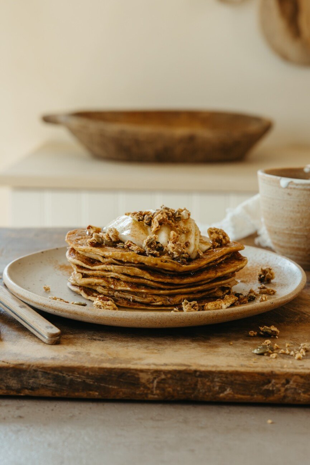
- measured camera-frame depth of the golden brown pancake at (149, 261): 690 mm
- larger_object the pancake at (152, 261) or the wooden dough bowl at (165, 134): The wooden dough bowl
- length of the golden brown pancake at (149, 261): 145 mm
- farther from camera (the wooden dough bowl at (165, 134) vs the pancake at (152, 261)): The wooden dough bowl
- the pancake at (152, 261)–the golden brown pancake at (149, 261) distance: 3 mm
